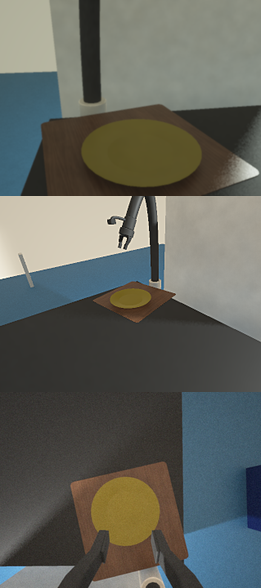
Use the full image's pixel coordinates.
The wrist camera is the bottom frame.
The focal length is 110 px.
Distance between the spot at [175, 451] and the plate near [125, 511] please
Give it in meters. Approx. 0.307 meters.
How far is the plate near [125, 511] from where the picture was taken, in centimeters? Approx. 43.5 centimeters.
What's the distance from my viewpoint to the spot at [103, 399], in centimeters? Approx. 45.3 centimeters.
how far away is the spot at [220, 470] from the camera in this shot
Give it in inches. Approx. 52.9 inches.
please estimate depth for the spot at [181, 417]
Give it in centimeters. Approx. 45.5 centimeters.
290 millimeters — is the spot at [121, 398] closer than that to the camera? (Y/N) N.
